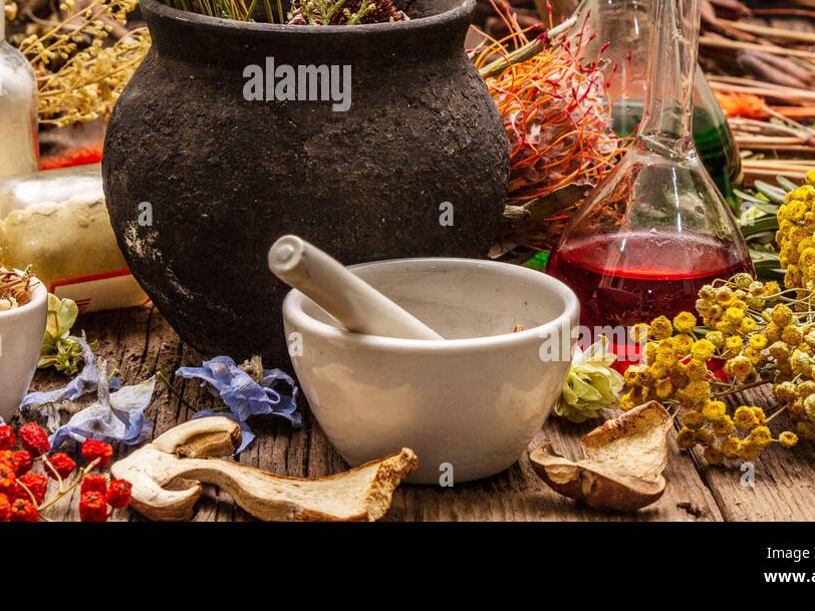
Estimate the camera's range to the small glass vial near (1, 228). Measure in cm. Roughly 86.3 centimeters.
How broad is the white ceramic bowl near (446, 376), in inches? I'd say 3.5 inches.
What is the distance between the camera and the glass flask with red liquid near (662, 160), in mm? Roughly 825 millimeters from the viewpoint.
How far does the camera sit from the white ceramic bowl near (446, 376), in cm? Estimated at 70.9 centimeters.
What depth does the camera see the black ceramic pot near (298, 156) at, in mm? Close to 763 millimeters.
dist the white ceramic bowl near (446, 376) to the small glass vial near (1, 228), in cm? Just about 22.7 centimeters.
